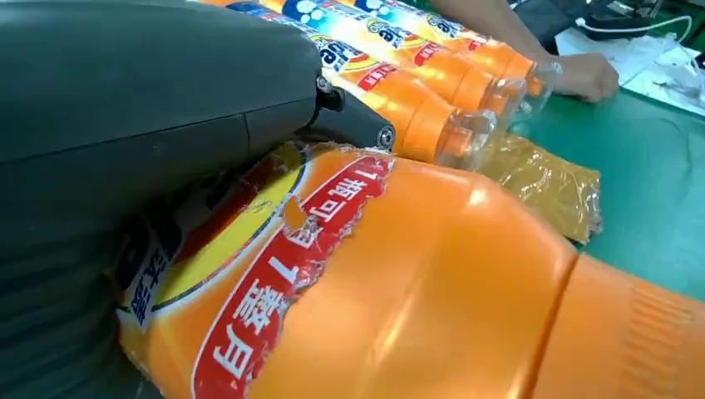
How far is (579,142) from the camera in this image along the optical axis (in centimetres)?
34.8

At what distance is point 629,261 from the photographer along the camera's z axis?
0.809ft

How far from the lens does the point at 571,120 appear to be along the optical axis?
1.243 feet

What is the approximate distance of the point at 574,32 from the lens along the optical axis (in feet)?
1.890
